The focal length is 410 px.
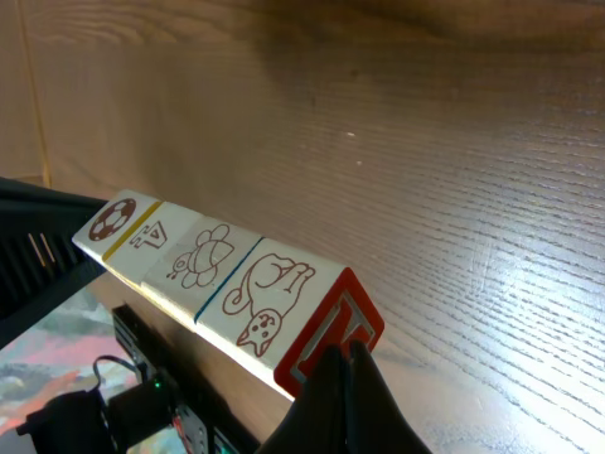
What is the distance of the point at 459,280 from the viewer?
0.207 metres

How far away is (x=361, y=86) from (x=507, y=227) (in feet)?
0.363

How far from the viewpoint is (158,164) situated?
1.494 feet

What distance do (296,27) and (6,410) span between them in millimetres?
1070

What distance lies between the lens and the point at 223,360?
44.1cm

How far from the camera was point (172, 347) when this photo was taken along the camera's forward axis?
552 millimetres

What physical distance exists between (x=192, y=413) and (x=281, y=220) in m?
0.281

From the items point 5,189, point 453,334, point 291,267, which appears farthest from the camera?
point 453,334

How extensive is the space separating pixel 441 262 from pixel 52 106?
759 mm

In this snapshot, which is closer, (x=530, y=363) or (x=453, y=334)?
(x=530, y=363)

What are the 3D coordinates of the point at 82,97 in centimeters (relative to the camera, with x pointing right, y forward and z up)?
(-31.0, 60.0, 18.3)

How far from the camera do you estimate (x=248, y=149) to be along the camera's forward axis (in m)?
0.323

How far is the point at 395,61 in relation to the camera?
0.683 feet

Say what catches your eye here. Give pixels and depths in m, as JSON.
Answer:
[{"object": "blocks", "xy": [213, 278], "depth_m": 0.114}]

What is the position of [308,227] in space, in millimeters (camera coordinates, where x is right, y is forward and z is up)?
(5, 289, 0)

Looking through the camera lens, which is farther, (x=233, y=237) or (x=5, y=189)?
(x=5, y=189)

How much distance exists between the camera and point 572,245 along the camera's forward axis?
16.2 centimetres

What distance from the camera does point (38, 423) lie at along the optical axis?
44.2cm
